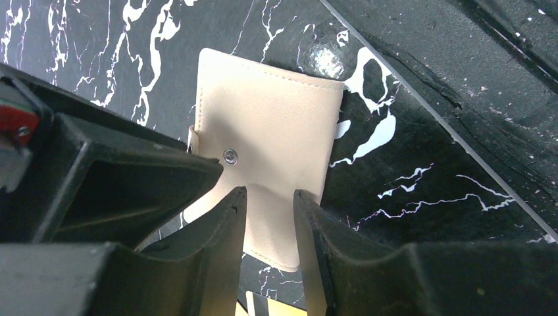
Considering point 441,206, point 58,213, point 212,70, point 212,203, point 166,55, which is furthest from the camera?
point 166,55

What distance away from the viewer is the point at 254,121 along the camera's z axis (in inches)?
5.62

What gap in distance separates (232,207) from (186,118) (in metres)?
0.11

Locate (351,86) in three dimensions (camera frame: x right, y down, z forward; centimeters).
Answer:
(3.6, -3.4, 13.1)

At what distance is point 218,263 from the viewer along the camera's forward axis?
0.254 feet

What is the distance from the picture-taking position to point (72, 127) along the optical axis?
0.243 ft

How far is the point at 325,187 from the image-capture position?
0.485ft

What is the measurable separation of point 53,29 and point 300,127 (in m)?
0.32

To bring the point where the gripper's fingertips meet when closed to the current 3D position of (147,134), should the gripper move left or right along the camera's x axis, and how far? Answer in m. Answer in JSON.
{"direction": "left", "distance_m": 0.056}

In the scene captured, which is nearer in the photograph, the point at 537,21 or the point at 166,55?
the point at 537,21

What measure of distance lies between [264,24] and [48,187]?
0.12m

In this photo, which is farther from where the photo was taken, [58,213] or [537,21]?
[537,21]

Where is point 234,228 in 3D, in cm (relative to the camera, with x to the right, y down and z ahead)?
(-1.5, 2.5, 10.7)

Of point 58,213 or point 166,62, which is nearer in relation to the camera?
point 58,213

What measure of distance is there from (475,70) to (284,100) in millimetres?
78

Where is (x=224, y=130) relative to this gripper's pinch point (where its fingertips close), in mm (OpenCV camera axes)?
(-24, -34, 3)

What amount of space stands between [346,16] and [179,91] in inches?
4.83

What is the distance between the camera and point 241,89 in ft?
0.46

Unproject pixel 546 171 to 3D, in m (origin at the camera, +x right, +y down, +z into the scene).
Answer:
(0.101, 0.004, 0.104)

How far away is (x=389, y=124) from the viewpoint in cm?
12.5

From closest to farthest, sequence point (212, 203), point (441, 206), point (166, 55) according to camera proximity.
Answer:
point (441, 206)
point (212, 203)
point (166, 55)

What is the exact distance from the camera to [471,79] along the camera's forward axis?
0.11 meters

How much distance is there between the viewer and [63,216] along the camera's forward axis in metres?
0.07

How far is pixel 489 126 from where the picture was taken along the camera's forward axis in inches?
4.28

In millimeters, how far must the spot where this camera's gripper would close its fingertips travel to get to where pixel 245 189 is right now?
13

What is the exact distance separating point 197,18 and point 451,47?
0.468 feet

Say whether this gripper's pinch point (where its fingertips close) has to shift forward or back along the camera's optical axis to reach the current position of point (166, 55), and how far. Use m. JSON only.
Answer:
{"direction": "forward", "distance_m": 0.051}
